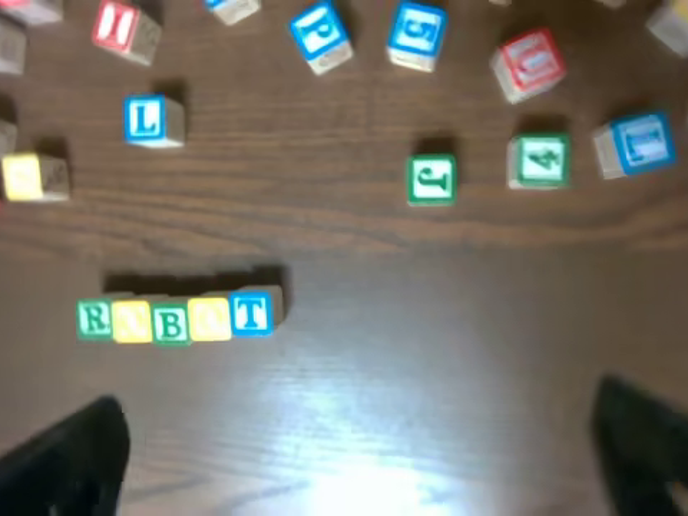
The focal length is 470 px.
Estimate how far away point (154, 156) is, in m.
0.357
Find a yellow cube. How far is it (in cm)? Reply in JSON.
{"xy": [37, 184], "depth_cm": 34.0}
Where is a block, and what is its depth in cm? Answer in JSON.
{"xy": [320, 36], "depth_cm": 29.9}
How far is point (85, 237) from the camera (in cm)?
37.1
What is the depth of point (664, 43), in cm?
29.7
